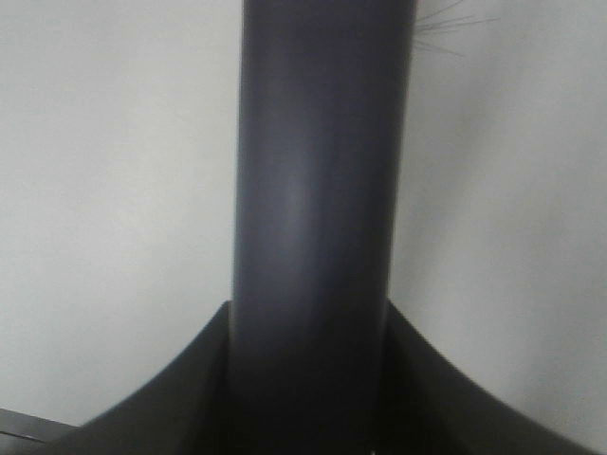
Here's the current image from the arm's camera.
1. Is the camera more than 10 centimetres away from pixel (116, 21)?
yes
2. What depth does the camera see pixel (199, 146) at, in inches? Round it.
11 inches
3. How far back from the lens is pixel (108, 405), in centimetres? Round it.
33 centimetres
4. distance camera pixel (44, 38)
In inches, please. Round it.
11 inches
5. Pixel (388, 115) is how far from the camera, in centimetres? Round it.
9 centimetres
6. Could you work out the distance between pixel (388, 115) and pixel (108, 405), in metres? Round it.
0.32 metres
